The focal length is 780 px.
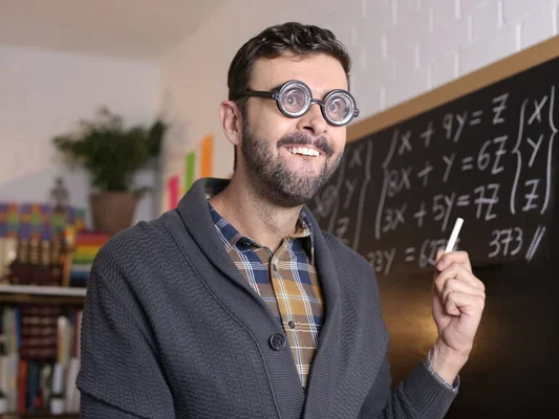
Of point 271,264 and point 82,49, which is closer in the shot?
point 271,264

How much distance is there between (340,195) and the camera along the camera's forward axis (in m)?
2.70

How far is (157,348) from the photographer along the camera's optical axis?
1.17m

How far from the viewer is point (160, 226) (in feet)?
4.26

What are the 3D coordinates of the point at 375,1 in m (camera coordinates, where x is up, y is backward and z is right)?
(0.70, -2.60, 0.32)

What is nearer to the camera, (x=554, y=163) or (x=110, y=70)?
(x=554, y=163)

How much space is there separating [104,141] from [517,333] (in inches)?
124

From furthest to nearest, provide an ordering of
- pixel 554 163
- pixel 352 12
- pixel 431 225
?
pixel 352 12 > pixel 431 225 > pixel 554 163

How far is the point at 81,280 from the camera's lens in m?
4.16

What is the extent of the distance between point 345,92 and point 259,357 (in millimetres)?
457

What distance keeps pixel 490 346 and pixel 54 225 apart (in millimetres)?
3263

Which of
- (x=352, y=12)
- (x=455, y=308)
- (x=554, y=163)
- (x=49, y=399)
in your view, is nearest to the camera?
(x=455, y=308)

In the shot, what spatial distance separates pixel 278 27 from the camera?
1.35m

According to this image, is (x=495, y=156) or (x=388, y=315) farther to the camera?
(x=388, y=315)

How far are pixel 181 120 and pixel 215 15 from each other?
0.68 metres

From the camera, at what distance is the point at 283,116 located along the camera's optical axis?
1.27 meters

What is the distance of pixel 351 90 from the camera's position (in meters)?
2.72

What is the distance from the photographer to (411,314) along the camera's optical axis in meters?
2.22

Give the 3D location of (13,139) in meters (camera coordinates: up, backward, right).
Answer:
(0.41, -4.58, -1.56)

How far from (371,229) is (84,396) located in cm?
145

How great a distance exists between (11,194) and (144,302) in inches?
144

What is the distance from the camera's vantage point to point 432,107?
2.21m

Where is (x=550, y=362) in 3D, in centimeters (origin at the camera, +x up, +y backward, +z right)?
(-33, -167, 58)
